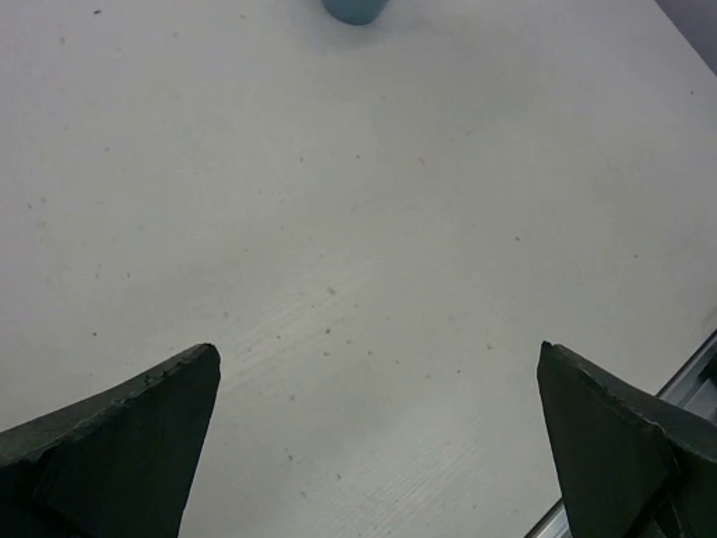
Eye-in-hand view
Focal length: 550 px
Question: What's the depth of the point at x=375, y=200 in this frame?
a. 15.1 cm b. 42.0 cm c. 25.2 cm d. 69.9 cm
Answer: b.

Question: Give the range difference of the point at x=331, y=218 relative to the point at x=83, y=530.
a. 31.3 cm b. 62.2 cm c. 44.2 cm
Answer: a.

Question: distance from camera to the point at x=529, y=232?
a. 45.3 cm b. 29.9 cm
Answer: a.

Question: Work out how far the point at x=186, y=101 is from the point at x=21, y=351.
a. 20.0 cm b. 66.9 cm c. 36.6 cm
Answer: a.

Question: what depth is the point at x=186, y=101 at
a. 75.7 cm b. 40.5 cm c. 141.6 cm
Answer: b.

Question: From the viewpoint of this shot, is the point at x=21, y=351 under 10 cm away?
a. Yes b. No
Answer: b.

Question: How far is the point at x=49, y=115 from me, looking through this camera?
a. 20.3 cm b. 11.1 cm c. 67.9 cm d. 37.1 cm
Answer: d.

